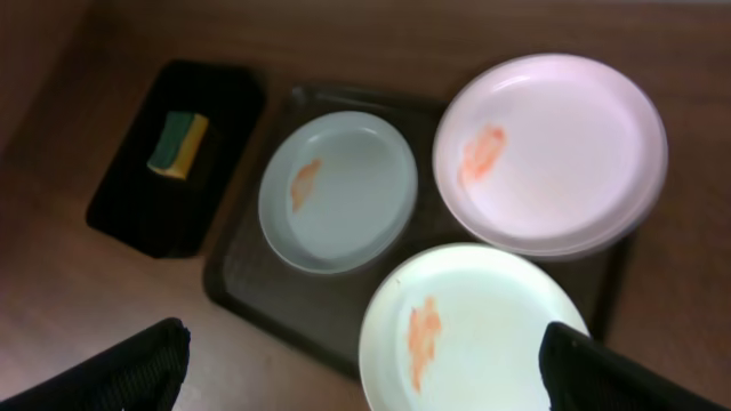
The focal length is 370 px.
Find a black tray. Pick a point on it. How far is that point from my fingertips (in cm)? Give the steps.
Where the fingertips would meet: pixel (361, 340), depth: about 9.5 cm
Black tray: pixel (153, 210), depth: about 52.5 cm
Ahead = object depth - fingertip depth = 52.5 - 9.5 = 43.0 cm
Right of the fingertips: about -29.7 cm
Down from the fingertips: about -2.5 cm
Distance = sqrt(ahead^2 + right^2 + down^2) = sqrt(43.0^2 + (-29.7)^2 + (-2.5)^2) = 52.3 cm
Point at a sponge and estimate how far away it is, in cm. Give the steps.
Position in the image: (186, 125)
Opposite edges: (165, 175), (191, 112)
Span in the image = sqrt((191 - 165)^2 + (175 - 112)^2) = 68 px
Physical span: about 9.5 cm
Distance from the camera = focal length * physical span / span in the image = 370 * 9.5 / 68 = 51.7 cm
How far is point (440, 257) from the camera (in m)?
0.34
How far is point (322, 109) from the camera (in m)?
0.48
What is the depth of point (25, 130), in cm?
71.8
